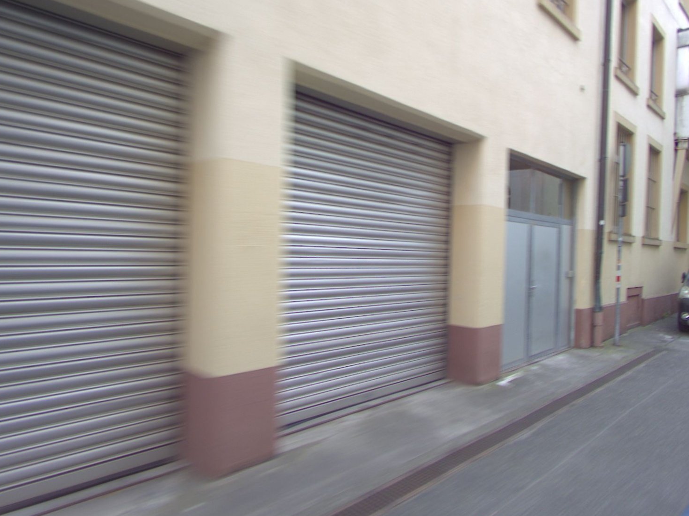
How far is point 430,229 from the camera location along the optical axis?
5518 millimetres

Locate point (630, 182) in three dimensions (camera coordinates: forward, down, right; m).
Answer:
(9.54, -1.50, 5.89)

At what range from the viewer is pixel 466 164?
559 cm

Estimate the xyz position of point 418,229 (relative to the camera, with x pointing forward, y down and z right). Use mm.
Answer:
(5268, -315, 837)

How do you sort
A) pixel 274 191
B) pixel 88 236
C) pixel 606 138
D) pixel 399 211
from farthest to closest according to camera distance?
pixel 606 138, pixel 399 211, pixel 274 191, pixel 88 236

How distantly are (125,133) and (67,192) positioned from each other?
0.52 metres

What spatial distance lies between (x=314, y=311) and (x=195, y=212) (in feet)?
4.66

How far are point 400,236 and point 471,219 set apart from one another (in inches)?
41.4

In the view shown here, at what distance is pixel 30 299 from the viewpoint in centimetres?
271

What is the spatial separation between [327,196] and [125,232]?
71.1 inches

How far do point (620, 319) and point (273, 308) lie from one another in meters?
7.22

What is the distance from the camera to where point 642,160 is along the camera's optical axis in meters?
9.85

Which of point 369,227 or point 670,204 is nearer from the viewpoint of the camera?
point 369,227

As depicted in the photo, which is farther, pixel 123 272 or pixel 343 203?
pixel 343 203

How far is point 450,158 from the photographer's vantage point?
5.64 metres

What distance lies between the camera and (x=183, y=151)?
3332 mm

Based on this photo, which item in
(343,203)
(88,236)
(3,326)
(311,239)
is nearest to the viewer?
(3,326)

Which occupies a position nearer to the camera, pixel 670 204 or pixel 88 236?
pixel 88 236

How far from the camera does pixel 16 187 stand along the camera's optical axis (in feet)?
8.67

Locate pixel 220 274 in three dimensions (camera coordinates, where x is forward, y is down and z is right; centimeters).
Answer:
(309, 11, -83)

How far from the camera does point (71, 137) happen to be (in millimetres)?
2826

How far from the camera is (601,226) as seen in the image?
7974mm

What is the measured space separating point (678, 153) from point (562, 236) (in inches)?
284
